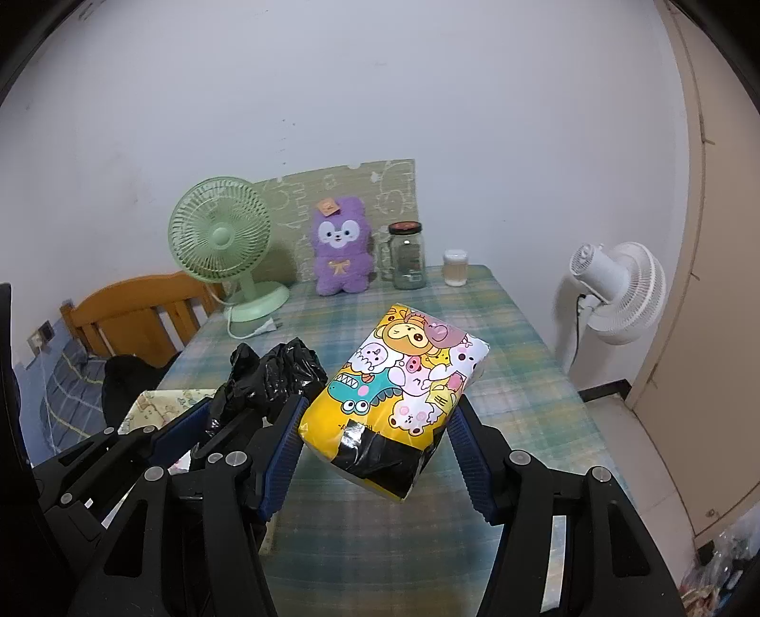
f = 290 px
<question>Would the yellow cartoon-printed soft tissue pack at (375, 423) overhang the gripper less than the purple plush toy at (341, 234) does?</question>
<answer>yes</answer>
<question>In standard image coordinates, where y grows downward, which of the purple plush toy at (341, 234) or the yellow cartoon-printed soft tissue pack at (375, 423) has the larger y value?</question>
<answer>the yellow cartoon-printed soft tissue pack</answer>
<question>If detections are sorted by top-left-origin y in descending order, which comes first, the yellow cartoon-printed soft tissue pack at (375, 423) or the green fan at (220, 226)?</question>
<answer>the yellow cartoon-printed soft tissue pack</answer>
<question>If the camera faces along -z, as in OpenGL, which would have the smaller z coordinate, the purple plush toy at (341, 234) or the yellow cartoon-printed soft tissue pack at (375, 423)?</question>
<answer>the purple plush toy</answer>
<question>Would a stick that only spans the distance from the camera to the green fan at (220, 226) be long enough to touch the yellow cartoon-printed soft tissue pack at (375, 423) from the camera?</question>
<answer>yes</answer>
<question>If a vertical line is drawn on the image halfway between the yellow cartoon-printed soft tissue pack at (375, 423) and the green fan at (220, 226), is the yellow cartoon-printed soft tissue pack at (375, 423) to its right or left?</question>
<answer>right</answer>
